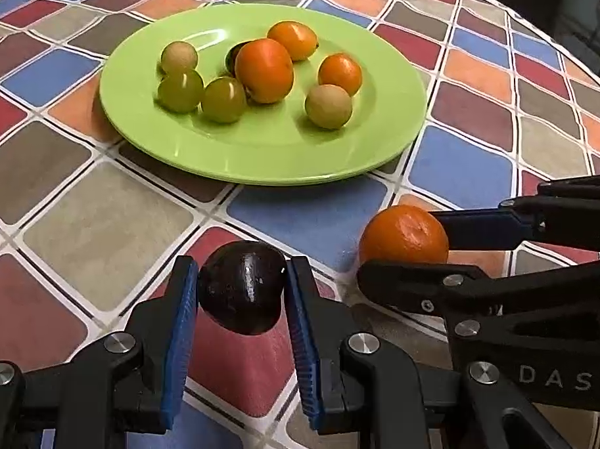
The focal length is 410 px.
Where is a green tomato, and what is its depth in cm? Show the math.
Location: (181, 90)
Edges: (158, 97), (203, 88)
Apparent size = sqrt((203 - 158)**2 + (97 - 88)**2) = 46 px
Actual size ~ 2.8 cm
Depth = focal length * actual size / apparent size = 410 * 2.8 / 46 = 25.0 cm
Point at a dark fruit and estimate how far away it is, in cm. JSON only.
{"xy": [243, 277], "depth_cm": 11.0}
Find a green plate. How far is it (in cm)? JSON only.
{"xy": [272, 147], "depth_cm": 22.4}
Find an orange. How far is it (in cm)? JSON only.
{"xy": [403, 233], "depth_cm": 15.2}
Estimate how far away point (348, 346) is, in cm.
7.6
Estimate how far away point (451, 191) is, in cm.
21.4
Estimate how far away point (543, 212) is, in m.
0.14
